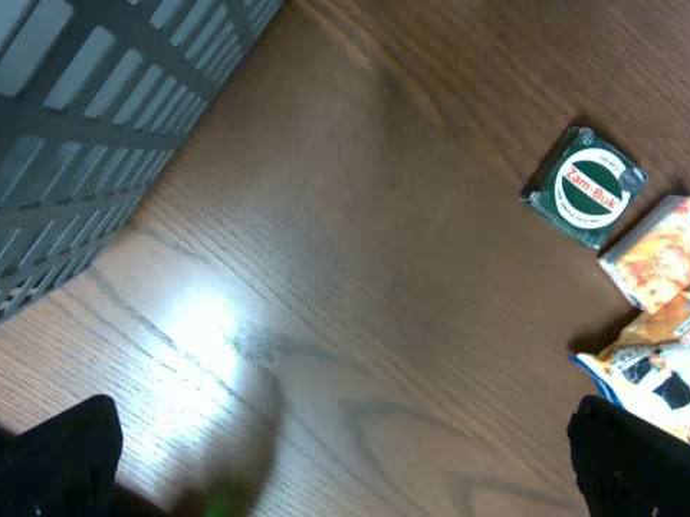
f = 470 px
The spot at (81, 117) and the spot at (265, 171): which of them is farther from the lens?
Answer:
The spot at (265, 171) is deeper.
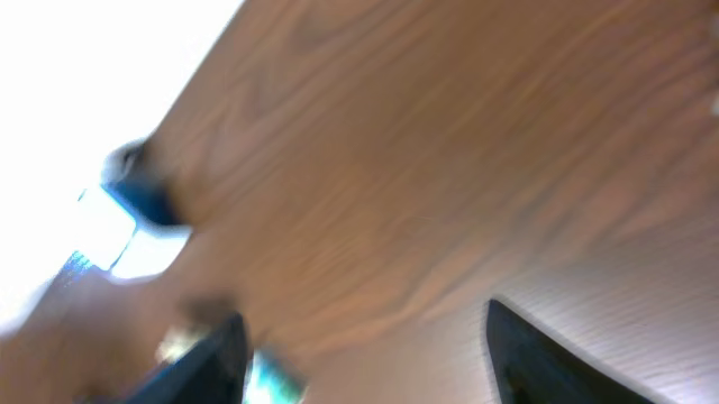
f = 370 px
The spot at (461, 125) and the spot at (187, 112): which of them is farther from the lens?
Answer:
The spot at (187, 112) is deeper.
